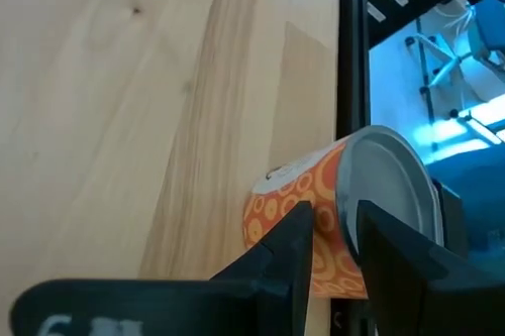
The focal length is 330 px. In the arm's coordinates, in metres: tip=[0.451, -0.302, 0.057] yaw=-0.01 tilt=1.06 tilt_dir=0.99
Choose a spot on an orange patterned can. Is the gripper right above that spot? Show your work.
Orange patterned can: at (326, 245)
Where the gripper would land: (330, 214)
Error right in the picture ~ 0.002 m
Error up in the picture ~ -0.010 m
Picture right, in the arm's axes = (cos(yaw), sin(yaw)) = (cos(-0.01), sin(-0.01)) = (1.000, -0.010)
Picture up, in the arm's axes = (-sin(yaw), cos(yaw)) = (0.010, 1.000)
Move = error right * picture right + error up * picture up = 0.002 * (1.000, -0.010) + (-0.010) * (0.010, 1.000) = (0.002, -0.010) m
Goal = tip + move = (0.451, -0.302) + (0.002, -0.010) = (0.453, -0.312) m
Distance to move = sqrt(0.002**2 + (-0.010)**2) = 0.010 m
Lined up (within 0.02 m)? 0.010 < 0.02, so yes
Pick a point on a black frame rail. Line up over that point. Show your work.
Black frame rail: at (348, 64)
Where the gripper would land: (330, 214)
Error right in the picture ~ 0.062 m
Error up in the picture ~ 0.129 m
Picture right, in the arm's axes = (cos(yaw), sin(yaw)) = (cos(-0.01), sin(-0.01)) = (1.000, -0.010)
Picture up, in the arm's axes = (-sin(yaw), cos(yaw)) = (0.010, 1.000)
Move = error right * picture right + error up * picture up = 0.062 * (1.000, -0.010) + 0.129 * (0.010, 1.000) = (0.063, 0.128) m
Goal = tip + move = (0.451, -0.302) + (0.063, 0.128) = (0.514, -0.174) m
Distance to move = sqrt(0.063**2 + 0.128**2) = 0.143 m
Lined up to begin with (within 0.02 m)? 0.143 >= 0.02, so no
